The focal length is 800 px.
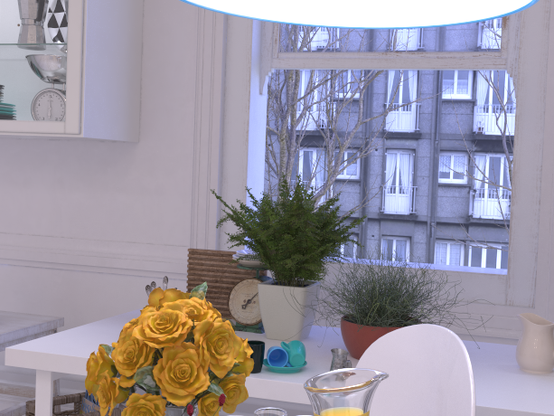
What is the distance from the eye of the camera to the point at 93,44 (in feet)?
9.72

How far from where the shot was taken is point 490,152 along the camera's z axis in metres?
6.03

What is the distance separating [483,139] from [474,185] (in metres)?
0.36

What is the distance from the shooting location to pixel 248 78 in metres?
3.16

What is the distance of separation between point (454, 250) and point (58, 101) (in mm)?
3928

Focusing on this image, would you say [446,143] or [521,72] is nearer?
[521,72]

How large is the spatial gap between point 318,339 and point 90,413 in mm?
902

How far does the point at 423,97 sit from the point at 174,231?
348cm

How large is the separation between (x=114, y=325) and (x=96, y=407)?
496 mm

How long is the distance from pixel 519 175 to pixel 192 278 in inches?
48.0

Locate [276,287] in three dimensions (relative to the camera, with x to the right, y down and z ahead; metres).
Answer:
(0.00, 0.24, 2.47)

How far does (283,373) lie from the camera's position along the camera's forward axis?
2.09 m

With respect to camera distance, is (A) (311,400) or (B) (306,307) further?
(B) (306,307)

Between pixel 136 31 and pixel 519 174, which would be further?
pixel 136 31

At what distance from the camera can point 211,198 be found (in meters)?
3.19

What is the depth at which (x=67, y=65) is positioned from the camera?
2.94 metres

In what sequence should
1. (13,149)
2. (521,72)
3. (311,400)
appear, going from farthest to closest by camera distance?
(13,149) → (521,72) → (311,400)

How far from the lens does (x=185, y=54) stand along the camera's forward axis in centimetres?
321

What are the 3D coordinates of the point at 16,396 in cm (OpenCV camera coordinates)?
(-111, 81, 353)

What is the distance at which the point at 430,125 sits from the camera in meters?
6.19

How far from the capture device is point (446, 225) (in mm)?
6170

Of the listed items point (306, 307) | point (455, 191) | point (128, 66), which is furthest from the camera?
point (455, 191)

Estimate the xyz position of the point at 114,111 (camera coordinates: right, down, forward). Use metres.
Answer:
(-0.62, -0.37, 3.11)
